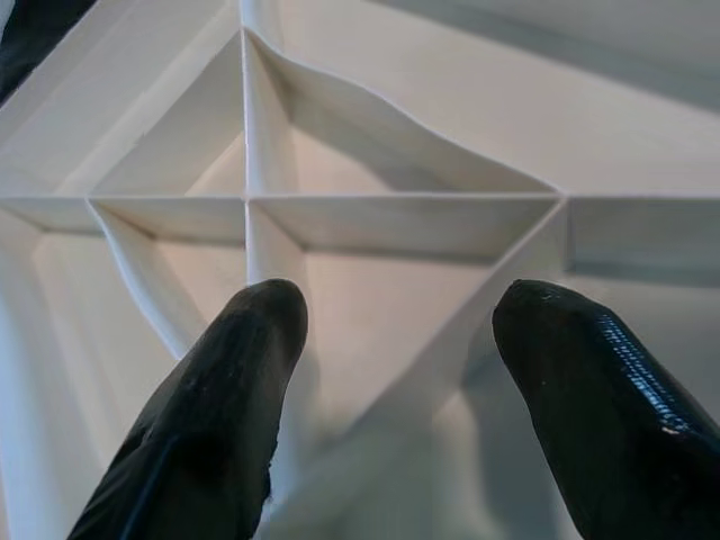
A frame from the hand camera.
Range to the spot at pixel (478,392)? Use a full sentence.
The spot at pixel (478,392) is at a depth of 11.0 cm.

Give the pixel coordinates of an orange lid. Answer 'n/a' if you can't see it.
n/a

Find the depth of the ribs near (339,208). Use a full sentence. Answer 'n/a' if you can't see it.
In camera coordinates, the ribs near (339,208) has a depth of 13.0 cm.

